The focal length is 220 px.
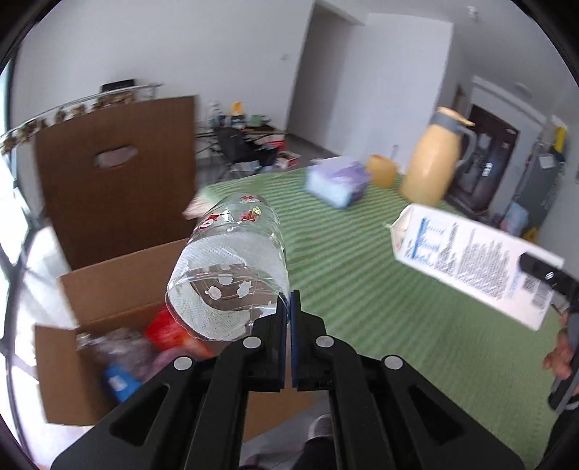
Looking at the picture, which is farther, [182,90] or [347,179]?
[182,90]

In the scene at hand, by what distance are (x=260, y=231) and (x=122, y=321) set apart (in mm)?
313

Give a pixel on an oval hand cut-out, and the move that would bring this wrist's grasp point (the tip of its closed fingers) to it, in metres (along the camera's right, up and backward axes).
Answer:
[117,157], offset (-0.359, 0.217, -0.216)

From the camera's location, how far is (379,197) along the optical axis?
1.777 feet

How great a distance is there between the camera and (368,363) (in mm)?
70

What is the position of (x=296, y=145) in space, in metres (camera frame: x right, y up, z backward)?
(0.167, 1.683, -3.590)

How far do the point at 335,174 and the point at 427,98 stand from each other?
2.765 meters

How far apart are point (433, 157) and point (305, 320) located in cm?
60.9

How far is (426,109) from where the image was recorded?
1979 millimetres

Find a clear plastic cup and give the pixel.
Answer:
[232,271]

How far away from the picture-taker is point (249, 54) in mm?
1717

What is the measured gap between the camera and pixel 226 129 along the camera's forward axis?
134.1 cm

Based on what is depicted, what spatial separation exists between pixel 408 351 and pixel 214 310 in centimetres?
22.7

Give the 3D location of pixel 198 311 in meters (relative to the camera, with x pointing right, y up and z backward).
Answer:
(-0.049, -0.038, -0.115)

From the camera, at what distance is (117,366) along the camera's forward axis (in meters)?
0.220

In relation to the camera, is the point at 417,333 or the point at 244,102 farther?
the point at 244,102

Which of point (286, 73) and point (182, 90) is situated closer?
point (182, 90)

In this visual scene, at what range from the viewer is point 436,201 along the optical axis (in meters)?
0.544

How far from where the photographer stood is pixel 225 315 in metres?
0.119
